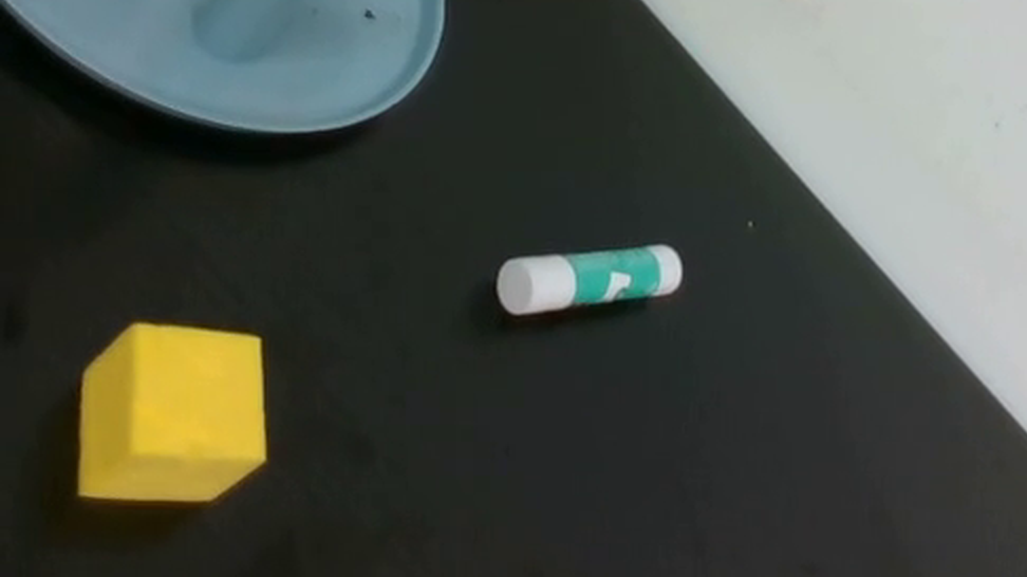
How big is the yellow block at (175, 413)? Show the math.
Real size ≈ 4.5 cm
Opposite edges: (80, 410), (262, 416)
Apparent size = sqrt((262 - 80)^2 + (416 - 410)^2) = 182 px
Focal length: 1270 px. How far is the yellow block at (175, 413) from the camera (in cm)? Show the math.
Distance = focal length * real size / apparent size = 1270 * 4.5 / 182 = 31.4 cm
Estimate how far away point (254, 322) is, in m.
0.373
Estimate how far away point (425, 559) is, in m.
0.372
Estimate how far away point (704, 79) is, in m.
0.593
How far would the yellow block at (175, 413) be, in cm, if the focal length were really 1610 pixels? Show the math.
Distance = focal length * real size / apparent size = 1610 * 4.5 / 182 = 39.8 cm
